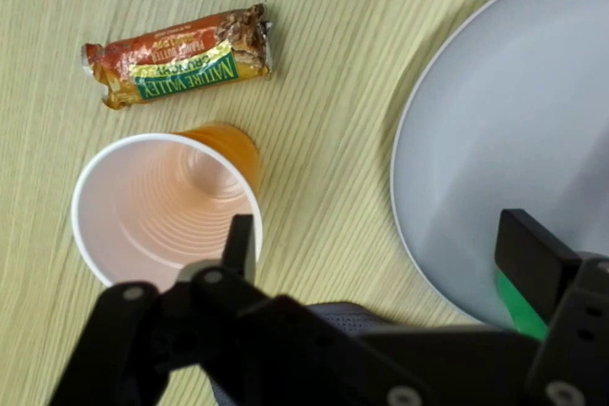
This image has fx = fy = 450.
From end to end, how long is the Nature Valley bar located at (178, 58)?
0.117 m
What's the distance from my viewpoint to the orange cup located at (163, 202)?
0.297 m
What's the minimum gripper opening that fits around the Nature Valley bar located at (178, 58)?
0.040 m
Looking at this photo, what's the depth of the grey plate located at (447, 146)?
0.310 m
